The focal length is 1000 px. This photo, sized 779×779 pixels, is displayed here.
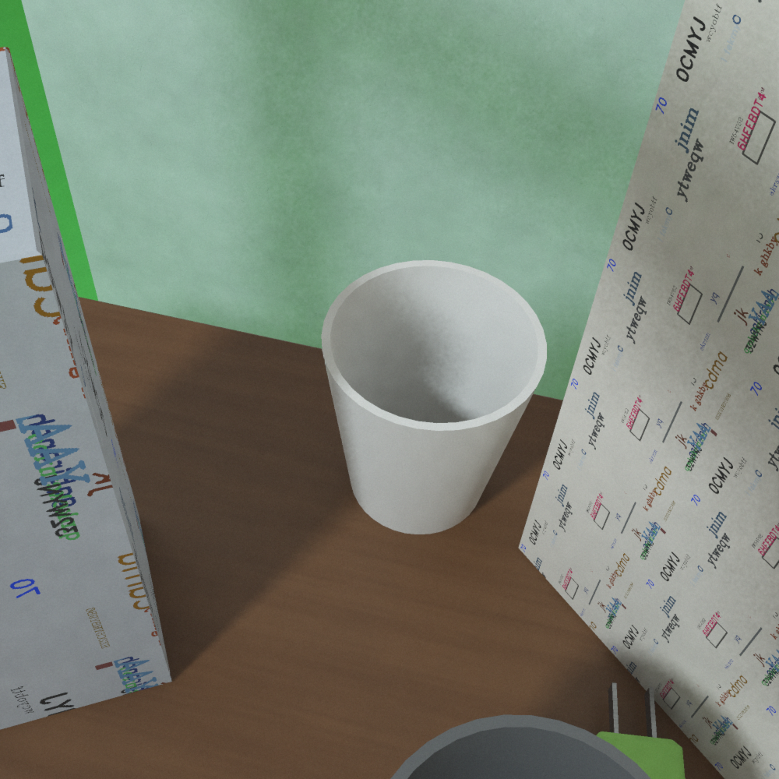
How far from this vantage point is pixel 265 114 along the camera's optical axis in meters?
0.780

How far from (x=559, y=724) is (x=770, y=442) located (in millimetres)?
86

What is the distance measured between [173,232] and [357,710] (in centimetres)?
64.3

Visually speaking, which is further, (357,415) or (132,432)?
(132,432)

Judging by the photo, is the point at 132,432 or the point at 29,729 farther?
the point at 132,432

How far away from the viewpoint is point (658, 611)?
32.3 cm

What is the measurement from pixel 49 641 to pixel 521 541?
17.4 cm

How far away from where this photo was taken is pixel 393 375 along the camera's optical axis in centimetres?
39.5

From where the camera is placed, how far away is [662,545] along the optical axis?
0.998 ft

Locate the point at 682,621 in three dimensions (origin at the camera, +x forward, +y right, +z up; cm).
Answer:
(31.4, 9.2, -7.3)

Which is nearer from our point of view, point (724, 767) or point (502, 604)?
point (724, 767)

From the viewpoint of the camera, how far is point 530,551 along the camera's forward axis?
379 mm

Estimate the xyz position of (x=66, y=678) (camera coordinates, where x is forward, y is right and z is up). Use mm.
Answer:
(320, -103, -92)

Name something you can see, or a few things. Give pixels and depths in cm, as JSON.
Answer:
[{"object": "cup", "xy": [432, 373], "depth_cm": 39.7}]

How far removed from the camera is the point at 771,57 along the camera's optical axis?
0.645 feet

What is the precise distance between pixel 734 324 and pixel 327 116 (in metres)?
0.579

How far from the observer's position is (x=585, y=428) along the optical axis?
0.310 metres

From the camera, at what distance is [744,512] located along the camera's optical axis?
0.265m
